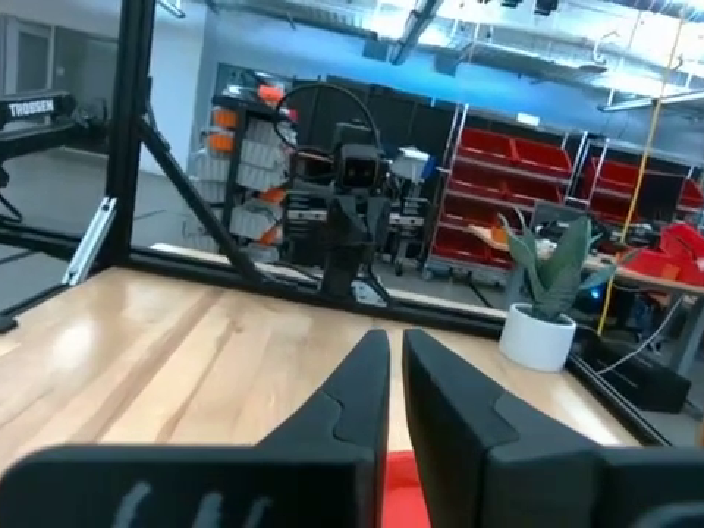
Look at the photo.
depth reading for the spot at (236,160) ... 2.59 m
depth reading for the spot at (387,71) ... 4.89 m
depth reading for the spot at (637,310) ... 3.56 m
